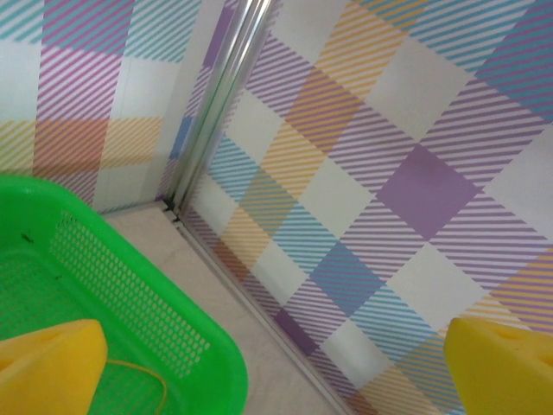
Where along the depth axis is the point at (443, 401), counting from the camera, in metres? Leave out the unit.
0.458
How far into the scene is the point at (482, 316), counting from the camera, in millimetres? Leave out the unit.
407
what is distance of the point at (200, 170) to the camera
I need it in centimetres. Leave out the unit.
62.2
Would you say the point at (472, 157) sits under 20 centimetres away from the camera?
no
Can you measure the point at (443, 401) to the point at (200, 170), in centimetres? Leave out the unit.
52.1
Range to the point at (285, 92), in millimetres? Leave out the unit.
497
